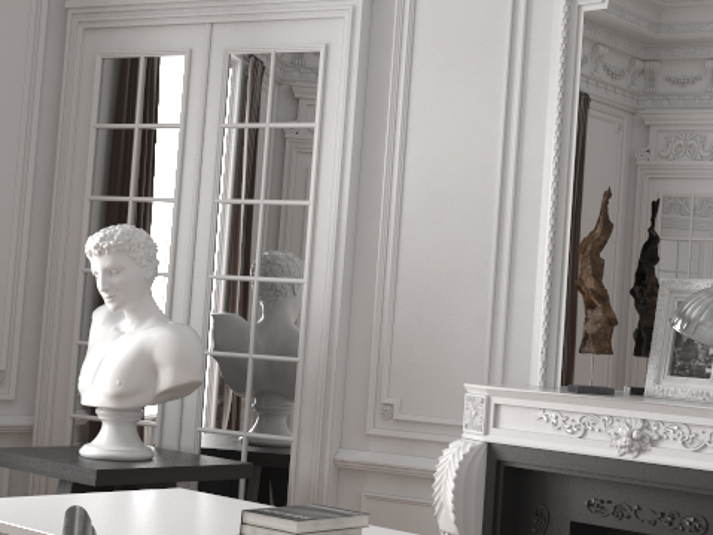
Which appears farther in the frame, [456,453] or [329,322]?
[329,322]

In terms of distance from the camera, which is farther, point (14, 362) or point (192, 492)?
point (14, 362)

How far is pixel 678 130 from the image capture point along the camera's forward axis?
186 inches

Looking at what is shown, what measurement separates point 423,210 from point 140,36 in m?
1.65

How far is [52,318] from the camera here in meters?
6.19

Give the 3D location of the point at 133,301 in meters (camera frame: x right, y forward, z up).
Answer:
(-0.87, 5.24, -0.13)

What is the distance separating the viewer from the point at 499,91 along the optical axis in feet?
17.4

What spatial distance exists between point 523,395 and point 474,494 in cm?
40

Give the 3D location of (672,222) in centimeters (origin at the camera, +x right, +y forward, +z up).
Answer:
(115, 471, 16)

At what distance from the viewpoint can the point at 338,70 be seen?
5.60m

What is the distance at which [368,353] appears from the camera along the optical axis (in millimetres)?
5500

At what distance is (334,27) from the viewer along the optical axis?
5631 mm

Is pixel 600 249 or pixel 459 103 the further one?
pixel 459 103

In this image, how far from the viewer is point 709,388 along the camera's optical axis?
4.49 meters

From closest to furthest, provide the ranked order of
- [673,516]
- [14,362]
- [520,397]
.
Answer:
1. [673,516]
2. [520,397]
3. [14,362]

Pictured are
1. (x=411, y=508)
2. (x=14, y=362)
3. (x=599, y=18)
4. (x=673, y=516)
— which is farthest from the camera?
(x=14, y=362)

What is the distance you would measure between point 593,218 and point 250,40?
180 centimetres

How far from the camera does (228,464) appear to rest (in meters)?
5.27

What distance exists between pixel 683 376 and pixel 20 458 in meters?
2.53

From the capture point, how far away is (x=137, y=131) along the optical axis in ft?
19.9

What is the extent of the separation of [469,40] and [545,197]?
0.76 metres

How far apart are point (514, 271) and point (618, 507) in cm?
114

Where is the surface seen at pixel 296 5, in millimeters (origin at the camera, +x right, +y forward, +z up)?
(-253, 5708, 1128)
